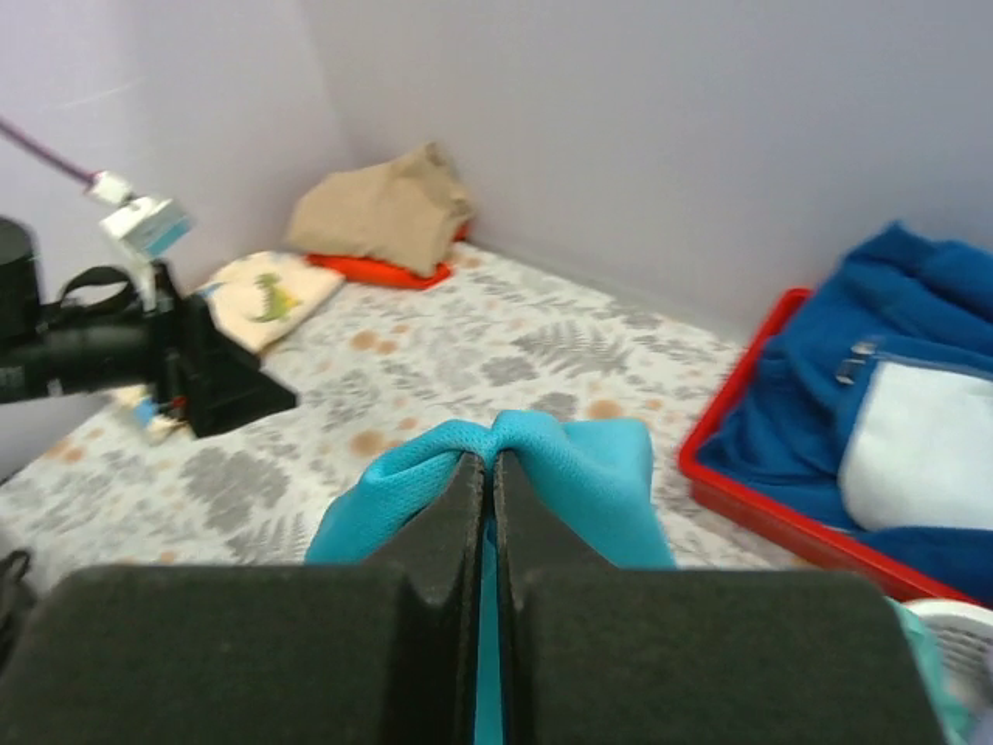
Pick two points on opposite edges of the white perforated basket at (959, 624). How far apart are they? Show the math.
Physical size ≈ 6.8 cm
Edges: (949, 601), (949, 691)
Apparent size = 691 - 601 = 90 px
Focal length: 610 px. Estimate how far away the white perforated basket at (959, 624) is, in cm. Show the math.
Distance from the camera = focal length · physical size / apparent size = 610 · 6.8 / 90 = 46.1 cm
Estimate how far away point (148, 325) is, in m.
0.404
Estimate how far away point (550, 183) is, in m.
0.825
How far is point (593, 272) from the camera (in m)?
0.875
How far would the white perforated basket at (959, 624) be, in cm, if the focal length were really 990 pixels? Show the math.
Distance from the camera = focal length · physical size / apparent size = 990 · 6.8 / 90 = 74.8 cm
